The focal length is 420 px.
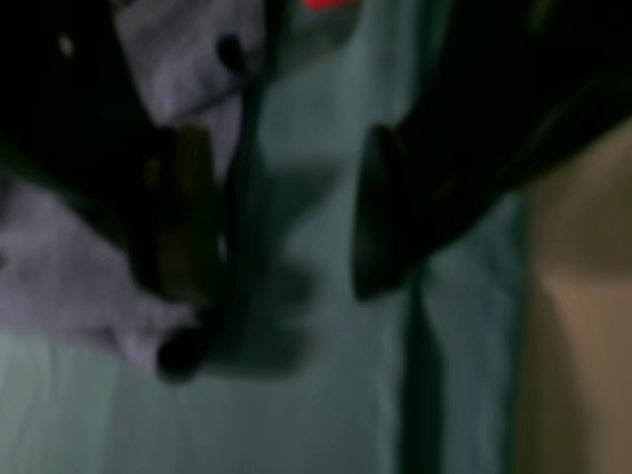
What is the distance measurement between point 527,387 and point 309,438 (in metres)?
0.070

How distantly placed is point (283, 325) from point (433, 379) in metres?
0.057

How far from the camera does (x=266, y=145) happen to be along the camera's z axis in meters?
0.187

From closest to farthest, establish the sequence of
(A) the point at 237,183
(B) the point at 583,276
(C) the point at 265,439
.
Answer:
1. (B) the point at 583,276
2. (C) the point at 265,439
3. (A) the point at 237,183

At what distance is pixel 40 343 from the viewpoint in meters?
0.265

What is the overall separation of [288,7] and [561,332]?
6.85 inches

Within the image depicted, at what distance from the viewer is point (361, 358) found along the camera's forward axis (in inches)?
5.55

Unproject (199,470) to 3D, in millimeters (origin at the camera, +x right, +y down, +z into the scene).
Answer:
(-46, 92, 167)

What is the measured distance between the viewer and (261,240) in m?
0.177

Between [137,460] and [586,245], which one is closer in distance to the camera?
[586,245]

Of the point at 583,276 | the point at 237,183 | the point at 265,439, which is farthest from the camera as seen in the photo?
the point at 237,183

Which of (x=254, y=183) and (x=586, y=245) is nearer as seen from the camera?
(x=586, y=245)

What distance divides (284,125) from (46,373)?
0.210m

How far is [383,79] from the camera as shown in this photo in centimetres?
16.2

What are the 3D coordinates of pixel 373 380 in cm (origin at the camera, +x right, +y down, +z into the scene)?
(1.8, 4.6, 13.7)

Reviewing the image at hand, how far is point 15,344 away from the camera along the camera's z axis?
28.2cm

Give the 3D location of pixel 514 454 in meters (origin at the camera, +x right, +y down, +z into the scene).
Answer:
(0.049, 0.054, 0.114)

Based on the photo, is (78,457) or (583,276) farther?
(78,457)

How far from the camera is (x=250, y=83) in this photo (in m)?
0.192

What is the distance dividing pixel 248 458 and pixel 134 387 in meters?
0.079

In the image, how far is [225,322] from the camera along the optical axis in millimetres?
178

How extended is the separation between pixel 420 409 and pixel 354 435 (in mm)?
24

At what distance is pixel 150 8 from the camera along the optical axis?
0.781 feet
